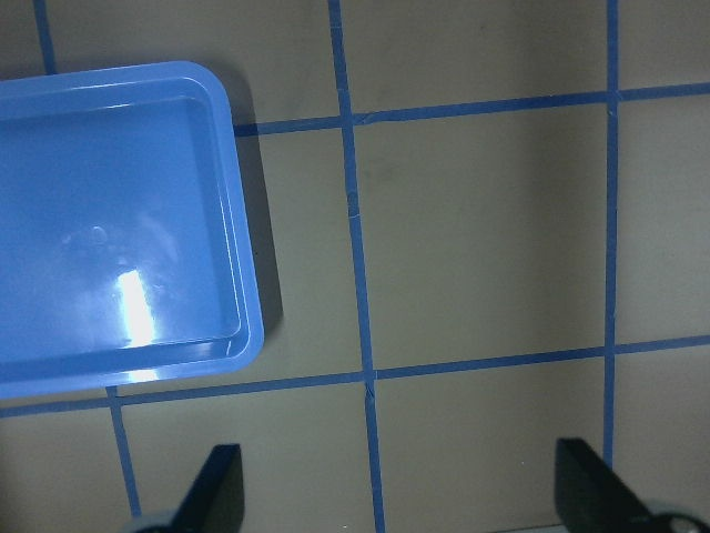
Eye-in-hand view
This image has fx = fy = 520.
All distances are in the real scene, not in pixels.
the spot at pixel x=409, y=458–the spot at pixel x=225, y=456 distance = 0.425 meters
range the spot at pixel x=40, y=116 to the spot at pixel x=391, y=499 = 0.490 meters
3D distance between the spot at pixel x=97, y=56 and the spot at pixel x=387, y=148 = 0.260 meters
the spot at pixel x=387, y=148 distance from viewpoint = 0.461 meters
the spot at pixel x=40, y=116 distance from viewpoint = 0.441 meters
